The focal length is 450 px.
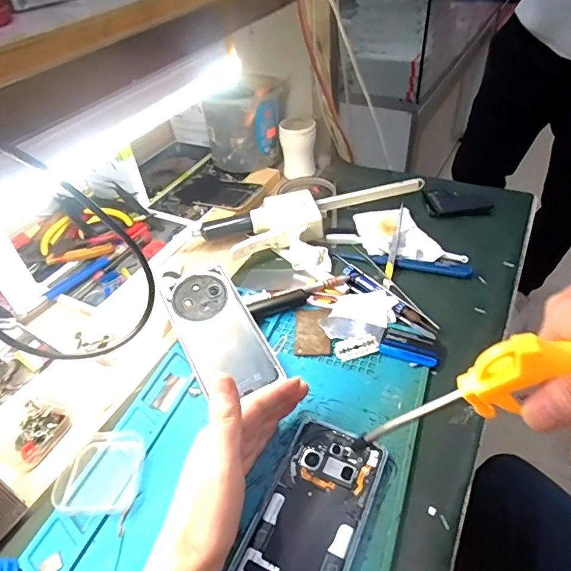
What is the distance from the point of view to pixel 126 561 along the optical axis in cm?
32.1

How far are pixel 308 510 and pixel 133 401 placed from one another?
18.8cm

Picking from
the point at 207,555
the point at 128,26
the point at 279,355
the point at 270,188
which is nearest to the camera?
the point at 207,555

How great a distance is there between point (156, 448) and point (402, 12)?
3.853 feet

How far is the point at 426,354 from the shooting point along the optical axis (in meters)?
0.428

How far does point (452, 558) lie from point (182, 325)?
304 mm

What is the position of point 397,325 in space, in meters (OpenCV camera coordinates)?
(0.115, 0.041, 0.461)

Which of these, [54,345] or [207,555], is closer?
[207,555]

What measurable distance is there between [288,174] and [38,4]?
1.396ft

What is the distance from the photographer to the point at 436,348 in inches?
17.09

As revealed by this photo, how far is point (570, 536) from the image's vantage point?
1.780 ft

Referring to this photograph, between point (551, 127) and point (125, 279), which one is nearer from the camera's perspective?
point (125, 279)

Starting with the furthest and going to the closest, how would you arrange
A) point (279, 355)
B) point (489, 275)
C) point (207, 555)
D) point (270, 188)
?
point (270, 188)
point (489, 275)
point (279, 355)
point (207, 555)

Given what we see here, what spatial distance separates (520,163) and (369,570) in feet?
3.879

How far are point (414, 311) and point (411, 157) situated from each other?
0.963m

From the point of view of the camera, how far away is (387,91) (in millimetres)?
1211

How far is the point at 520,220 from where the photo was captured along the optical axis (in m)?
0.576

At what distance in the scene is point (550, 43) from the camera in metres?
0.930

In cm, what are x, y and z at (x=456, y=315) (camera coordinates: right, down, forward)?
(17.9, 3.1, 46.9)

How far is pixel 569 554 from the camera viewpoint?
535 millimetres

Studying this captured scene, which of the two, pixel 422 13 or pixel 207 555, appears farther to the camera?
pixel 422 13

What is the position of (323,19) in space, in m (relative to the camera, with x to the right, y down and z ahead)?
(0.043, -0.301, 0.507)

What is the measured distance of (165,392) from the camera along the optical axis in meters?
0.423
